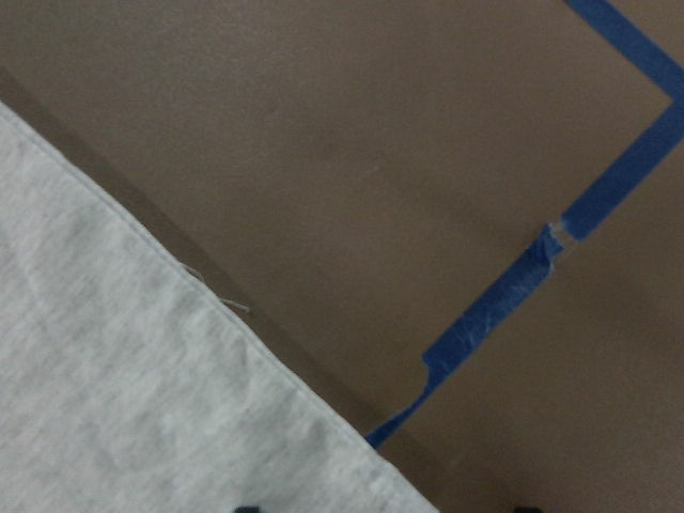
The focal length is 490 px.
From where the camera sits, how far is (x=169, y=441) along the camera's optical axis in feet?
0.495

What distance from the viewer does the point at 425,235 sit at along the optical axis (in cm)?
15.7

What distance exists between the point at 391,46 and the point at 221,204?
7.7 centimetres

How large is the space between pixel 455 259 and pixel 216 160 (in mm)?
84

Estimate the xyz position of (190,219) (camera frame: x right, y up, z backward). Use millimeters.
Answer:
(-50, 11, -161)

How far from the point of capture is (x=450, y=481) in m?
0.149

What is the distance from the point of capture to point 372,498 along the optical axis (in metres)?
0.143

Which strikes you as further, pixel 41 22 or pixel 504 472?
pixel 41 22

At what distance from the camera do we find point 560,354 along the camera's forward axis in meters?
0.152

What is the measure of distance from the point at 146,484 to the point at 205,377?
0.120 ft

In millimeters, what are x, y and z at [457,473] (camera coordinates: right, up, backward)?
(35, -66, -150)

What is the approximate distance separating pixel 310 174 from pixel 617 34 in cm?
11.1

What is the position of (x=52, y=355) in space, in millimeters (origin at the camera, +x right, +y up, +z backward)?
(-91, -32, -155)

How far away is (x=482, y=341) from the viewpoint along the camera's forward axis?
0.153 meters

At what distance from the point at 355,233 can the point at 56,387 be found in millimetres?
105

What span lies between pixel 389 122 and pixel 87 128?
10.1 cm

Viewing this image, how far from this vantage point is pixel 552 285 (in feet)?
0.506

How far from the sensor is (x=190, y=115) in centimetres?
16.4

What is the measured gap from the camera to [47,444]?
0.500 ft

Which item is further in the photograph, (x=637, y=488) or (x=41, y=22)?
(x=41, y=22)
